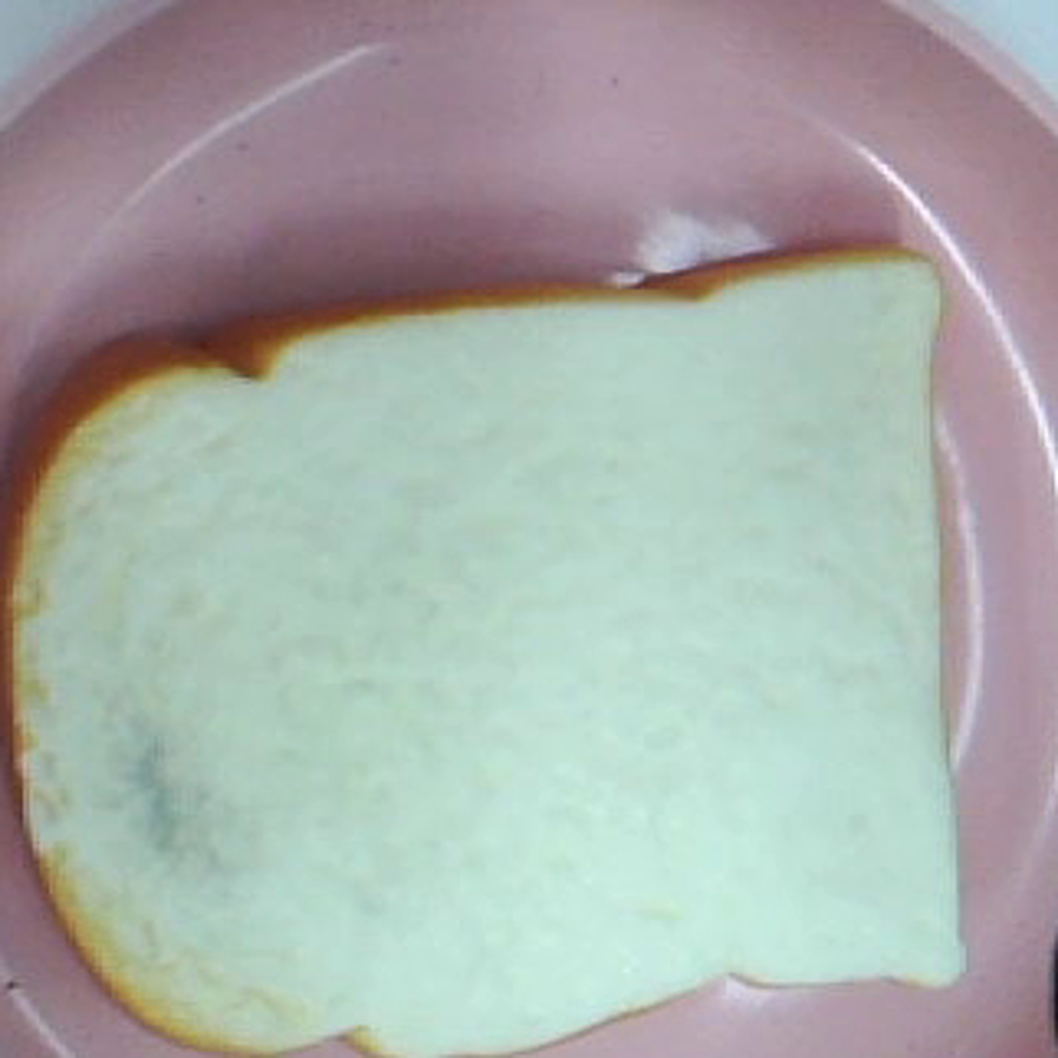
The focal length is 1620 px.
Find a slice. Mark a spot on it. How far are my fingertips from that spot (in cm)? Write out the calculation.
Where the fingertips would meet: pixel (452, 906), depth ≈ 12.1 cm
Slice: pixel (478, 642), depth ≈ 21.3 cm
Ahead = object depth - fingertip depth = 21.3 - 12.1 = 9.2 cm
Right of the fingertips ≈ 0.3 cm
Down from the fingertips ≈ -1.0 cm
Distance = √(ahead² + right² + down²) = √(9.2² + 0.3² + (-1.0)²) = 9.3 cm
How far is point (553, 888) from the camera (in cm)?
21.9
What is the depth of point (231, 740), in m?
0.205
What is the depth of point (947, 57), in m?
0.219
